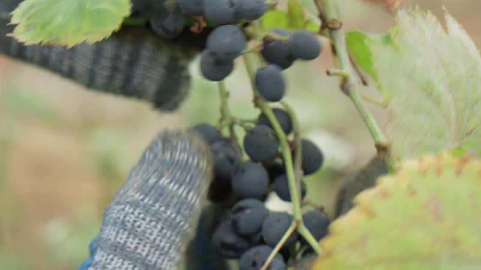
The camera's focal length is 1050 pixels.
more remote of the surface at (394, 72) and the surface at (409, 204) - The surface at (394, 72).
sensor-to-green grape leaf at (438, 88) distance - 0.333 m.
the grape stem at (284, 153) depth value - 0.380 m.
